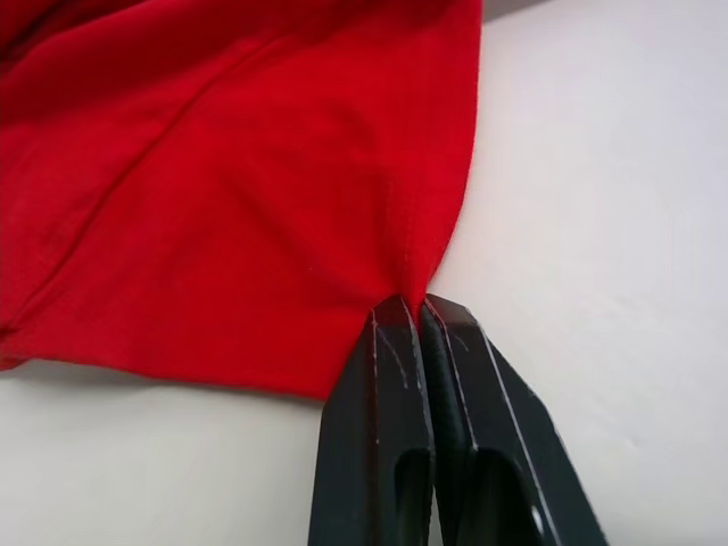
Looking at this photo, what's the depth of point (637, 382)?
0.086 m

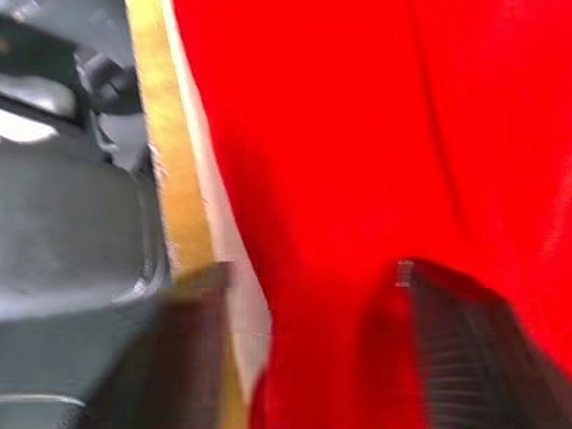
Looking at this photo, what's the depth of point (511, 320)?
0.073 m

